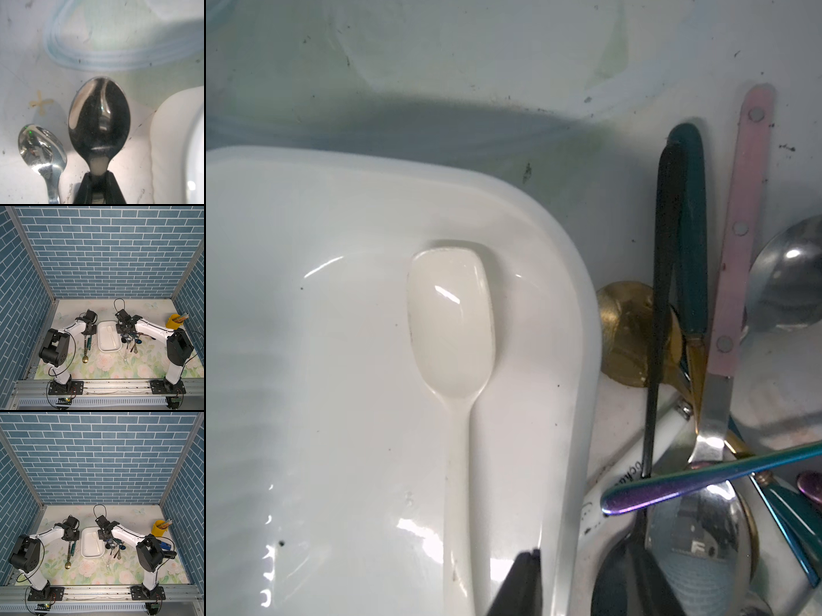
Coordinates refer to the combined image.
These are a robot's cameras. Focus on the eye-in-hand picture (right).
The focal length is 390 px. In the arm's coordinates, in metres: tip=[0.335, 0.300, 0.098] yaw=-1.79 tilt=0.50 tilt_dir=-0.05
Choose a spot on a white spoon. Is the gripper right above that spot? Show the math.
White spoon: pixel (452, 321)
Where the gripper would land: (580, 530)
Offset right in the picture ≈ -0.063 m
Offset up in the picture ≈ 0.060 m
Picture right, in the arm's axes = (cos(yaw), sin(yaw)) = (cos(-1.79), sin(-1.79)) = (-0.217, -0.976)
Picture up, in the arm's axes = (-sin(yaw), cos(yaw)) = (0.976, -0.217)
Move = offset right × picture right + offset up × picture up = -0.063 × (-0.217, -0.976) + 0.060 × (0.976, -0.217) = (0.072, 0.048) m
Goal = tip + move = (0.335, 0.300) + (0.072, 0.048) = (0.407, 0.348) m
Distance to move = √(0.072² + 0.048²) = 0.087 m
Lined up (within 0.02 m)? 0.087 ≥ 0.02, so no
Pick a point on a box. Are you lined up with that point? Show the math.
Box: pixel (254, 404)
Where the gripper would land: (580, 530)
Offset right in the picture ≈ -0.157 m
Offset up in the picture ≈ 0.023 m
Picture right, in the arm's axes = (cos(yaw), sin(yaw)) = (cos(-1.79), sin(-1.79)) = (-0.217, -0.976)
Picture up, in the arm's axes = (-sin(yaw), cos(yaw)) = (0.976, -0.217)
Move = offset right × picture right + offset up × picture up = -0.157 × (-0.217, -0.976) + 0.023 × (0.976, -0.217) = (0.057, 0.148) m
Goal = tip + move = (0.335, 0.300) + (0.057, 0.148) = (0.392, 0.448) m
Distance to move = √(0.057² + 0.148²) = 0.159 m
Lined up (within 0.02 m)? 0.159 ≥ 0.02, so no
